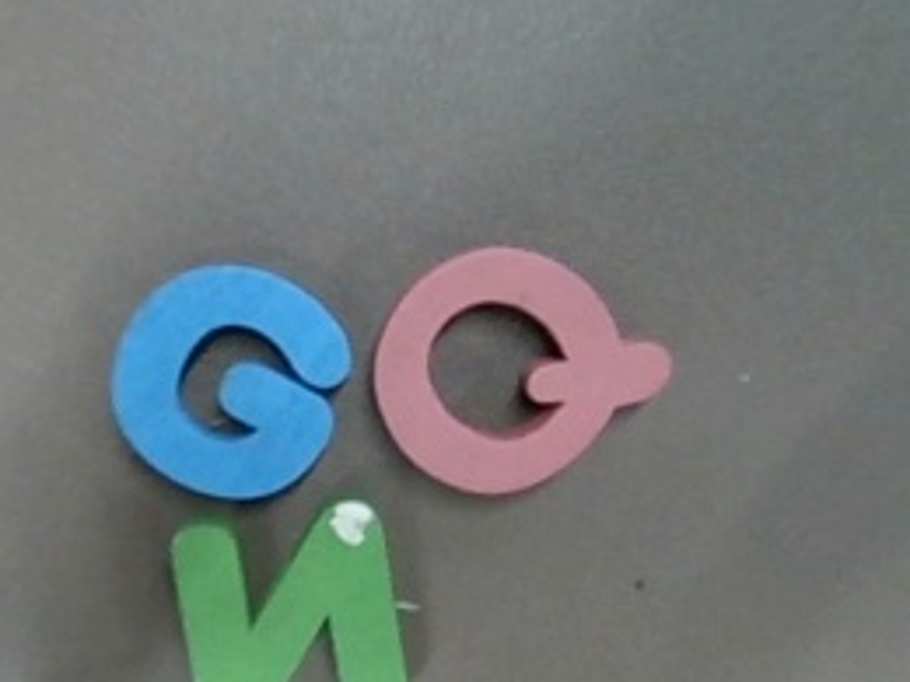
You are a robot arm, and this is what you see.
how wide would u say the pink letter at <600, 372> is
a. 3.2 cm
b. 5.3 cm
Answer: a
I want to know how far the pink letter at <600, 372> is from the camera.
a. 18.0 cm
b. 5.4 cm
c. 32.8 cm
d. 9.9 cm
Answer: a
